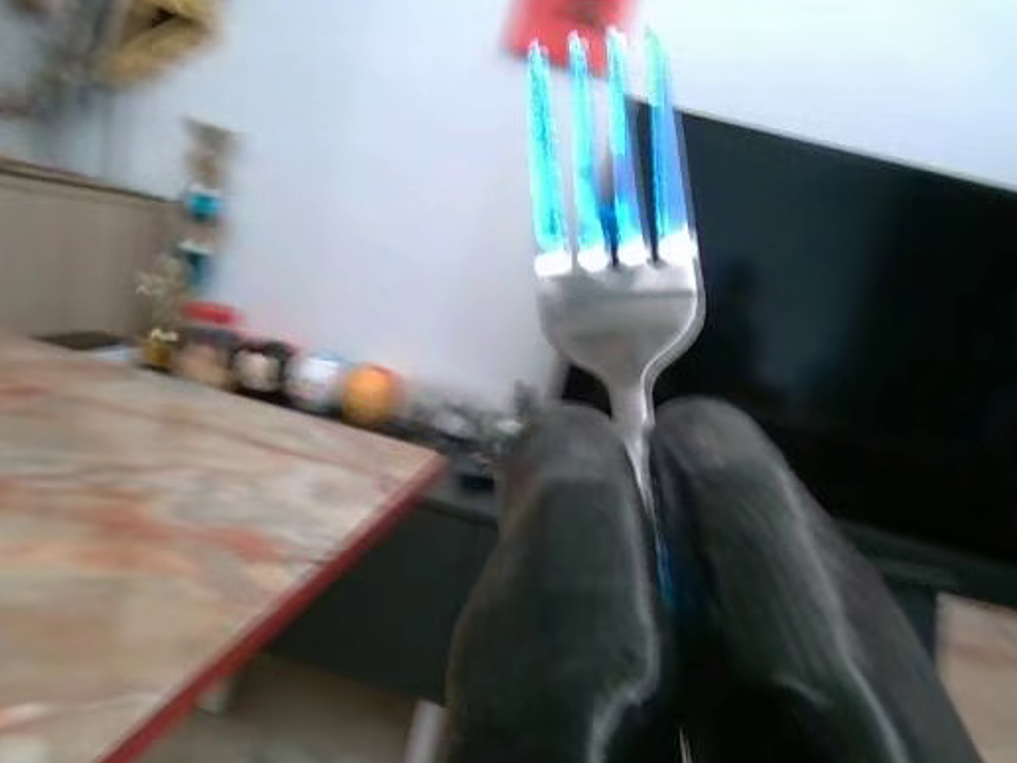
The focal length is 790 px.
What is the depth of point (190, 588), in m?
0.459
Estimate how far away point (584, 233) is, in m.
0.120
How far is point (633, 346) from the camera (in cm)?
11.6
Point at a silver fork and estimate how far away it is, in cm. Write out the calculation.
Position in the image: (619, 308)
Edge pixels: (537, 275), (694, 257)
Apparent size = sqrt((694 - 537)^2 + (275 - 257)^2) = 158 px
Physical size: about 2.4 cm
Distance from the camera = focal length * physical size / apparent size = 790 * 2.4 / 158 = 12.0 cm
